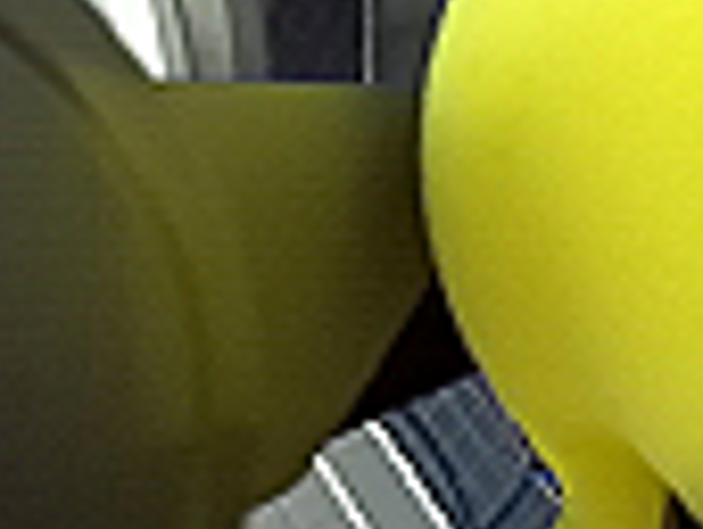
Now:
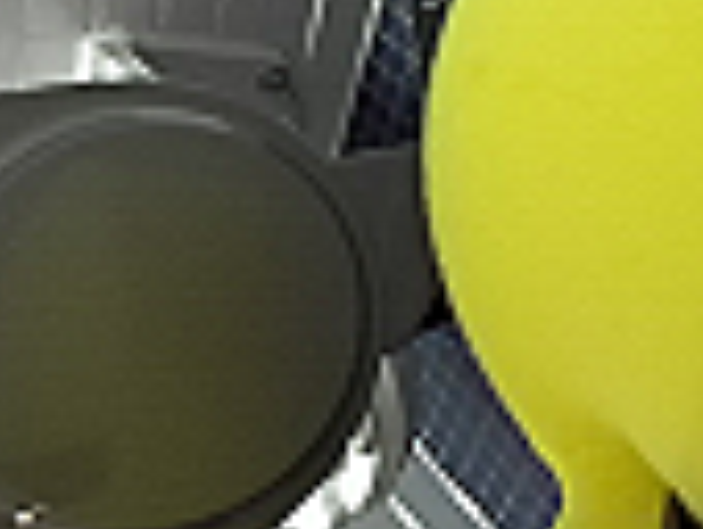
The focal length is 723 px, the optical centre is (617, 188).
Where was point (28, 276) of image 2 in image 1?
out of view
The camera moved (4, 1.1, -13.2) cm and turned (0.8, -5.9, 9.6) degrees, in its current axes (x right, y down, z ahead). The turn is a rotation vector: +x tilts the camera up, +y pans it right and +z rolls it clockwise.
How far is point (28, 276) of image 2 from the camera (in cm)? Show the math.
In image 1: out of view, so can't triangulate
Depth by eye ≈ 16.1 cm
